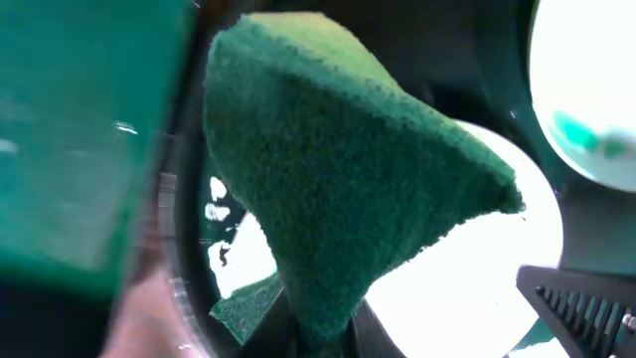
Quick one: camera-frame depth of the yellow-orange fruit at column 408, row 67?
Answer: I can't spot any yellow-orange fruit.
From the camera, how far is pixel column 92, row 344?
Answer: 19.8 cm or so.
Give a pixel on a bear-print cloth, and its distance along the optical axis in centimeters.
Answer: I can't answer that: there isn't a bear-print cloth in the photo.
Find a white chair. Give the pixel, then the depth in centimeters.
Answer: This image doesn't seem to have a white chair in it.
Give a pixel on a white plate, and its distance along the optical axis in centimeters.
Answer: column 467, row 288, 21.0 cm
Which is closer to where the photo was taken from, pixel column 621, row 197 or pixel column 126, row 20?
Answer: pixel column 126, row 20
